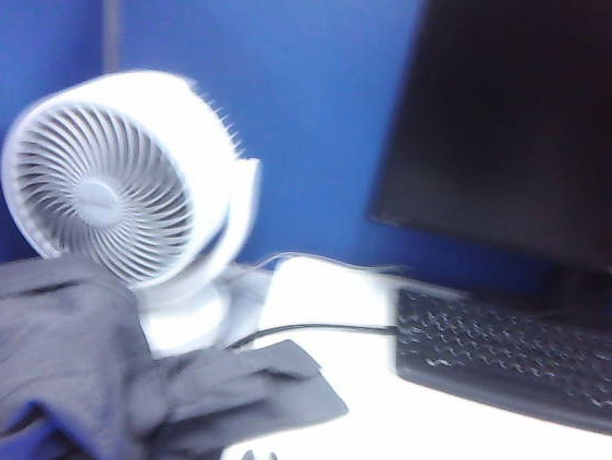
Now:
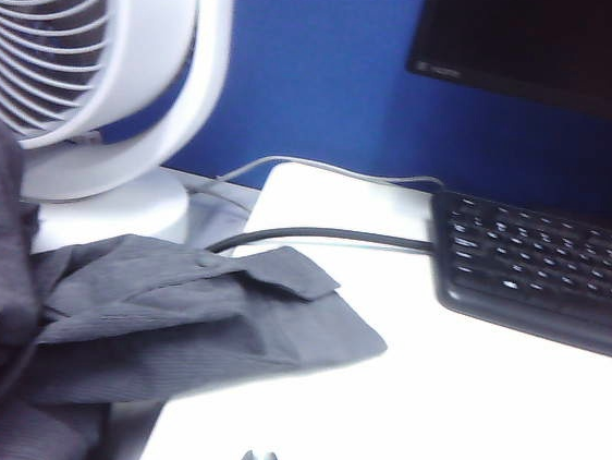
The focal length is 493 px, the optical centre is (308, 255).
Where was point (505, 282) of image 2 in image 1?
[438, 361]
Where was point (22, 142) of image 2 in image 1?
[132, 286]
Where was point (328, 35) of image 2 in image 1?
[321, 171]
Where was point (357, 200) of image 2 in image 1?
[343, 290]
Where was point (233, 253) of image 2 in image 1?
[256, 344]
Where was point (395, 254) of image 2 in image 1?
[366, 337]
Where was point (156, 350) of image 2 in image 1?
[221, 420]
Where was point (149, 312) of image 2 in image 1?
[219, 401]
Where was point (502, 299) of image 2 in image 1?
[431, 373]
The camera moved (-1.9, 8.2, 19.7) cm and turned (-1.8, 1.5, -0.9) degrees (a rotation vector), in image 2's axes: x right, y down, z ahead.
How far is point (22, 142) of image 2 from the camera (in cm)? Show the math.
In image 1: (132, 286)
Lens distortion: small
Without the rotation = (132, 286) rotated by (1.8, -1.5, 0.9) degrees = (117, 268)
Disparity in y = 268 - 142 = 126 px
Pixels from centre = 268 - 255 = 13 px
Depth = (focal length × move down - pixels from centre × move ahead) / disparity = (493 × 8.2 - 13 × 19.7) / 126 = (4042.6 - 256.1) / 126 = 3786.5 / 126 = 30.1 cm
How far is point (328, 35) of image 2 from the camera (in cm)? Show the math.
In image 1: (321, 171)
Lens distortion: small
Without the rotation = (321, 171) rotated by (1.8, -1.5, 0.9) degrees = (310, 155)
Disparity in y = 155 - 35 = 120 px
Pixels from centre = 155 - 255 = -100 px
Depth = (focal length × move down - pixels from centre × move ahead) / disparity = (493 × 8.2 - (-100) × 19.7) / 120 = (4042.6 - (-1970)) / 120 = 6012.6 / 120 = 50.1 cm
